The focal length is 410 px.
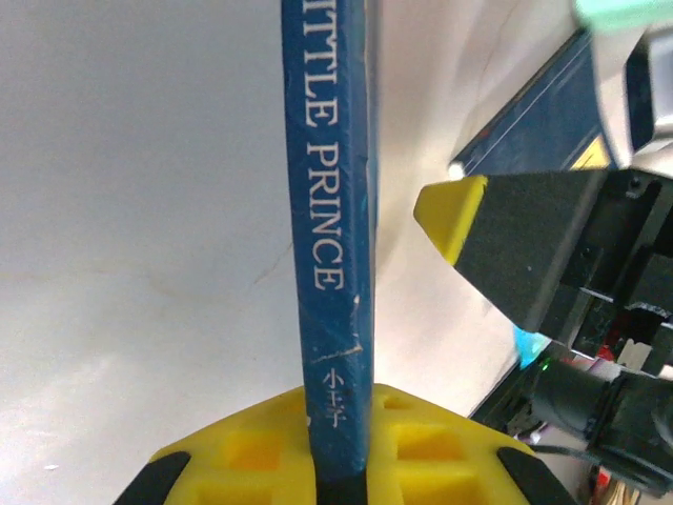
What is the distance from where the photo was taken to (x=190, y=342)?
0.554 ft

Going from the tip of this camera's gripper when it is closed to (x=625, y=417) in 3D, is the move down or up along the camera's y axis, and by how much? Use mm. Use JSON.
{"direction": "down", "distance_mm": 99}

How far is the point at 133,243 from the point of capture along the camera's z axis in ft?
0.477

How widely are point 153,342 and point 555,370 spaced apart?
368 millimetres

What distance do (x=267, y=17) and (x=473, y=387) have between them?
12.38 inches

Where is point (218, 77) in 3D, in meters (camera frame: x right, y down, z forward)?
(-0.044, -0.063, 0.151)

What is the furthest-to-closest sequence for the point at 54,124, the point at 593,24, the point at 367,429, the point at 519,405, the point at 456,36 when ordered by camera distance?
the point at 519,405 > the point at 593,24 > the point at 456,36 > the point at 54,124 > the point at 367,429

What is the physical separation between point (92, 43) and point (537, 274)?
160mm

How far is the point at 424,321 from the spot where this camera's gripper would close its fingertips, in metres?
0.191

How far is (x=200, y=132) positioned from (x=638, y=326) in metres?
0.165

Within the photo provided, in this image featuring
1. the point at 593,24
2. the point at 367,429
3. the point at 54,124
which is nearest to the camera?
the point at 367,429

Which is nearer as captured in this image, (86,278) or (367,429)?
(367,429)

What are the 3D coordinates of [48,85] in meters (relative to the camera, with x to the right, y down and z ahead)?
(-0.085, -0.048, 0.120)

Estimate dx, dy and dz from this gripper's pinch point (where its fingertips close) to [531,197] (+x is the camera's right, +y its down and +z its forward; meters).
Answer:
(0.064, -0.053, 0.046)

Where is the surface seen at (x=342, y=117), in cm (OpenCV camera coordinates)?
(0.1, -1.6, 5.0)

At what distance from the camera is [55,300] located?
0.439ft

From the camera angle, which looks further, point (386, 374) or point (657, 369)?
point (386, 374)

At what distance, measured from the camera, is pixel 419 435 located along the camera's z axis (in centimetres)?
7.1

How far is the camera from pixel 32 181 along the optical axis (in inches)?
4.83

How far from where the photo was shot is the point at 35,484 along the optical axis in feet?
0.470

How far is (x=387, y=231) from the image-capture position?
0.754 feet

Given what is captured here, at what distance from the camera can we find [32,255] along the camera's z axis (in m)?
0.127

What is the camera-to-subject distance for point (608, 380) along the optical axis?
36.2cm

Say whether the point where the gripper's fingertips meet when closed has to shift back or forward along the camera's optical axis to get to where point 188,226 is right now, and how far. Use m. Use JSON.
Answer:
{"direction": "forward", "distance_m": 0.064}

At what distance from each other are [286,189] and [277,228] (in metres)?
0.018

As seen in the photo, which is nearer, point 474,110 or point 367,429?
point 367,429
